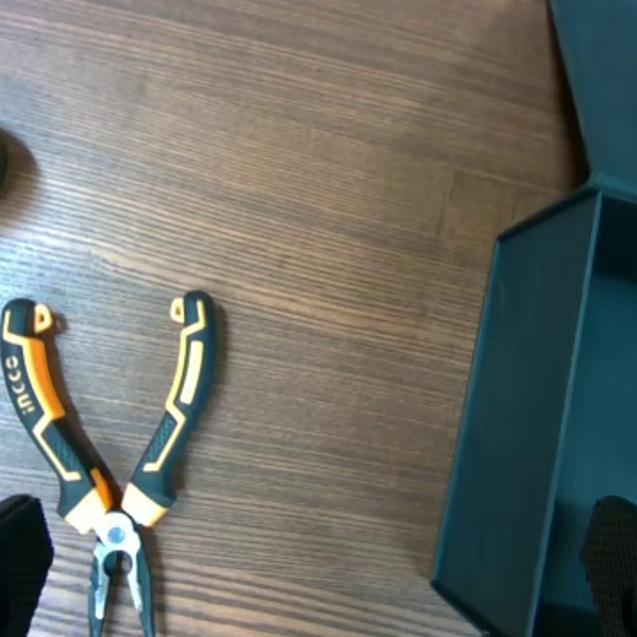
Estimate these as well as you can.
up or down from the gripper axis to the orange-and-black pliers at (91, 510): Down
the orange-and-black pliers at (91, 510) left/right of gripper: Left
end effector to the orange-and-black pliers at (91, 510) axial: 10.7 cm
